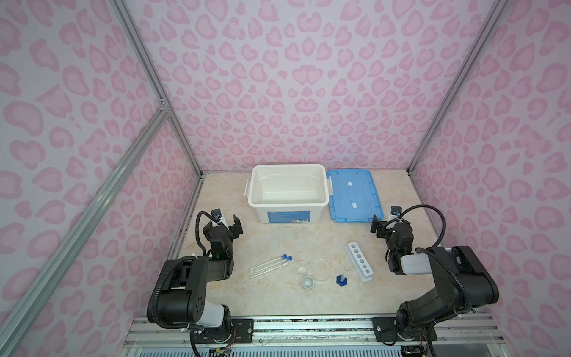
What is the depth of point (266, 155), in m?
1.193
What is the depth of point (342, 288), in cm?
83.9
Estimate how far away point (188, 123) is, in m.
1.033
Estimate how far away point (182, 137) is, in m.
1.063
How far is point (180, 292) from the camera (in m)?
0.456
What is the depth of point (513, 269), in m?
0.705
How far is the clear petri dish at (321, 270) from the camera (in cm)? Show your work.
Endpoints: (321, 257), (321, 282)
Actual size ≈ 9.3 cm
Size in the image = 282 - 257 = 25 px
Focal length ≈ 220 px
Distance from the camera = focal length · actual size / size in the image = 220 · 9.3 / 25 = 81.8 cm
